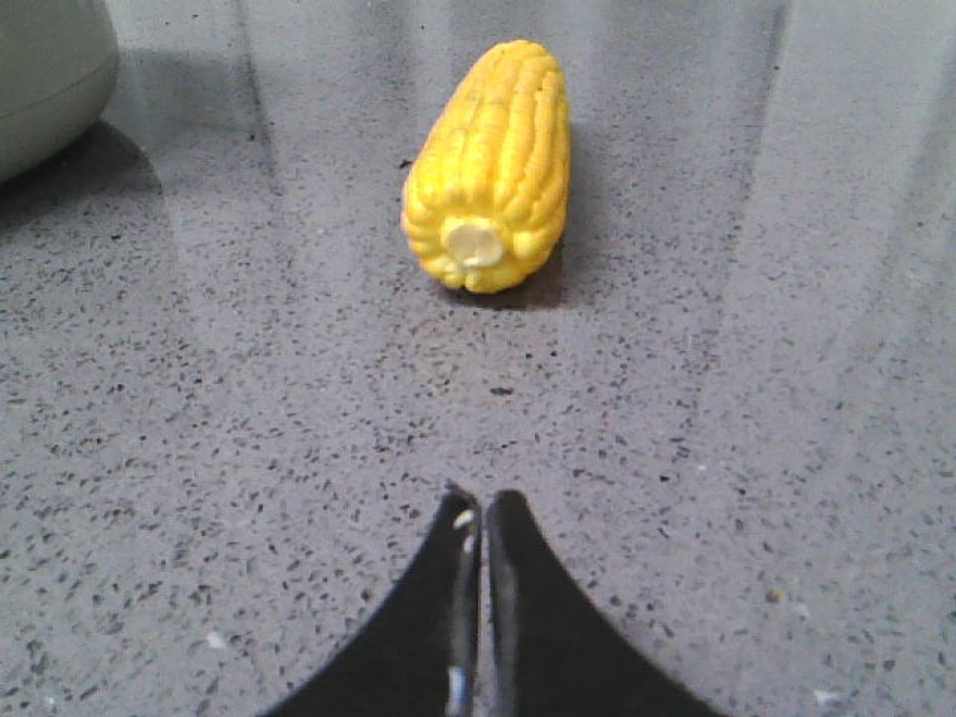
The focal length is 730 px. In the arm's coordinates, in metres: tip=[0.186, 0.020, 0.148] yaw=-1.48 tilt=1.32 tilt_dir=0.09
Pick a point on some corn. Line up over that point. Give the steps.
Corn: pixel (490, 165)
Where the gripper would land: (487, 676)
Offset right in the picture ≈ 0.004 m
Offset up in the picture ≈ 0.128 m
Picture right, in the arm's axes = (cos(yaw), sin(yaw)) = (cos(-1.48), sin(-1.48)) = (0.091, -0.996)
Picture up, in the arm's axes = (-sin(yaw), cos(yaw)) = (0.996, 0.091)
Move = offset right × picture right + offset up × picture up = 0.004 × (0.091, -0.996) + 0.128 × (0.996, 0.091) = (0.128, 0.008) m
Target = tip + move = (0.186, 0.020) + (0.128, 0.008) = (0.314, 0.028) m
Length of the move = √(0.128² + 0.008²) = 0.128 m
Lined up before the move (within 0.02 m)? 0.128 ≥ 0.02, so no
